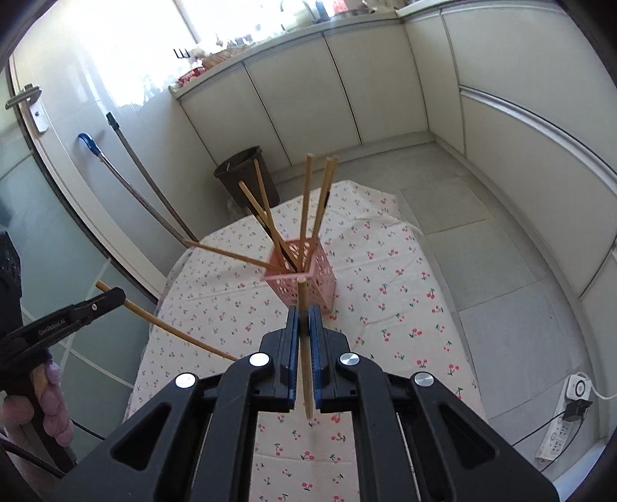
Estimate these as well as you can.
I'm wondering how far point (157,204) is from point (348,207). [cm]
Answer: 71.1 cm
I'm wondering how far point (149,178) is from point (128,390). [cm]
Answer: 63.8 cm
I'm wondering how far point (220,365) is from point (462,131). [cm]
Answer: 109.9 cm
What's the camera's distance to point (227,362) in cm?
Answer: 35.5 cm
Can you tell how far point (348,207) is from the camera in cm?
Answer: 51.0 cm
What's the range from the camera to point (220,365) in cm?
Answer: 35.7 cm
